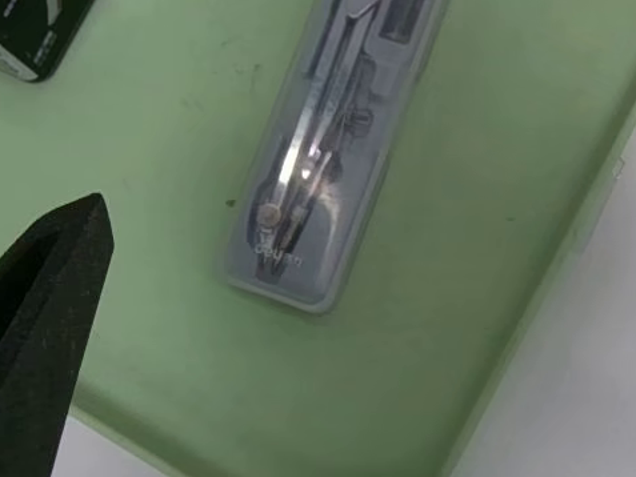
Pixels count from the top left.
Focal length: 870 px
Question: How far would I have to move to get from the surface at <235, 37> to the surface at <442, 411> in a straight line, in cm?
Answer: 13.1 cm

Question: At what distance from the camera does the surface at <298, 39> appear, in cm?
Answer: 27.0 cm

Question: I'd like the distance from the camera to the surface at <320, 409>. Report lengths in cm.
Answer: 24.5 cm

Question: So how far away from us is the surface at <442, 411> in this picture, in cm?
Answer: 24.0 cm

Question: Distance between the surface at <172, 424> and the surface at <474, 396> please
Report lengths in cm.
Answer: 8.7 cm

